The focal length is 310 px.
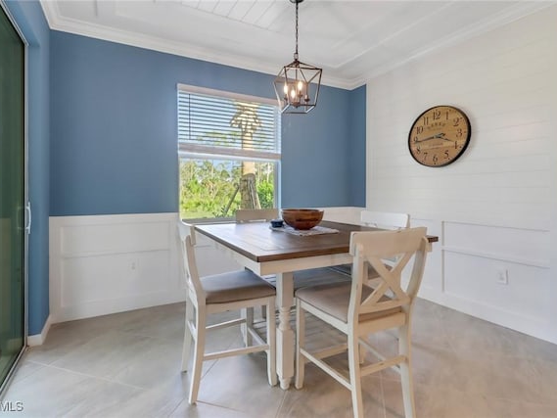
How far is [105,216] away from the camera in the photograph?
9.00 feet

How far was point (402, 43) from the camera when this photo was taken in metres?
3.10

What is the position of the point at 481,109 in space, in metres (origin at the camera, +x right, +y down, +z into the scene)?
(1.82, -0.90, 2.81)

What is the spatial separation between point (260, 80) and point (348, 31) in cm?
108

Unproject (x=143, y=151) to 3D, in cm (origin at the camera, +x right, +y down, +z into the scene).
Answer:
(-130, -56, 290)

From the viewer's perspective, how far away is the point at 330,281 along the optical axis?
206 cm

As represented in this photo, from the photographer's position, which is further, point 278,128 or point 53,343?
point 278,128

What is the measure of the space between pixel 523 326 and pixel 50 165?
415 cm

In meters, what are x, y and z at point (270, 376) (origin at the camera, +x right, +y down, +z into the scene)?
(-0.05, 0.97, 1.78)

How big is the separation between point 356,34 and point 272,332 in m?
2.74

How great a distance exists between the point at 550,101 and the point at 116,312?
13.1 feet

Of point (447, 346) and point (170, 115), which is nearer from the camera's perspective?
point (447, 346)

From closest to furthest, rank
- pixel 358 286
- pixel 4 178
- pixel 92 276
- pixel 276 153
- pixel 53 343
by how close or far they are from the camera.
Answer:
pixel 358 286
pixel 4 178
pixel 53 343
pixel 92 276
pixel 276 153

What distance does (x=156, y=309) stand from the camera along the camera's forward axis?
2.89 m

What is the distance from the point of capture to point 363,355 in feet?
6.74

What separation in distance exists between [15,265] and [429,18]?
3.69 meters

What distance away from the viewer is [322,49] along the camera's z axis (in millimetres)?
3224

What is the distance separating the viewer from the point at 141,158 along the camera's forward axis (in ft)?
9.48

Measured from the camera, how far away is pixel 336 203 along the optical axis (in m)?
4.13

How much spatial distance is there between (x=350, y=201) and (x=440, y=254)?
136 centimetres

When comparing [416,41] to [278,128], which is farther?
[278,128]

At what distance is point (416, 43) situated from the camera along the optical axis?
3094 mm

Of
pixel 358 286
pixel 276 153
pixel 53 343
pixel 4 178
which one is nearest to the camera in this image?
pixel 358 286
